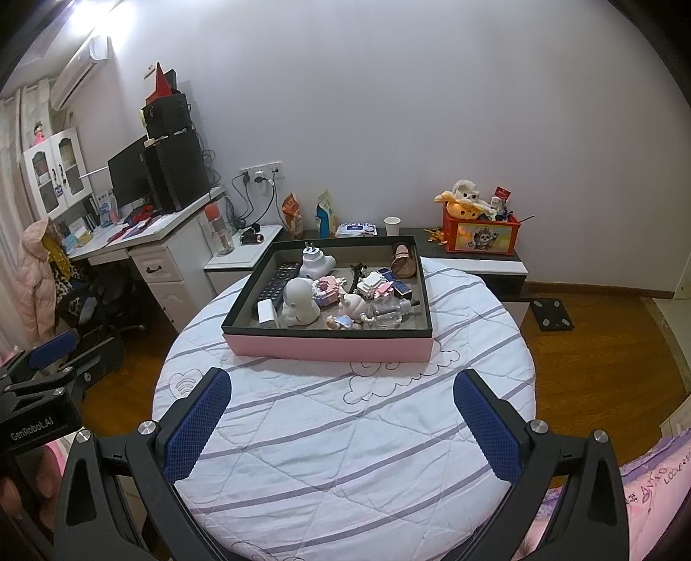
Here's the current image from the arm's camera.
The distance between the lens and the white round-headed robot toy at (300, 302) is 373 mm.
From where the picture was taken, the white plug adapter at (315, 261) is about 462 mm away.
The estimated distance from the brown pouch at (405, 261) to the white round-headed robot toy at (300, 302) is 190 mm.
The spot at (436, 439) sits 242 mm from the camera.
Of the brown pouch at (405, 261) and the shallow pink box at (328, 348), the camera is closer to the shallow pink box.
A straight line from the white striped quilt at (346, 432) to the white plug adapter at (315, 261) would be 290 mm long.
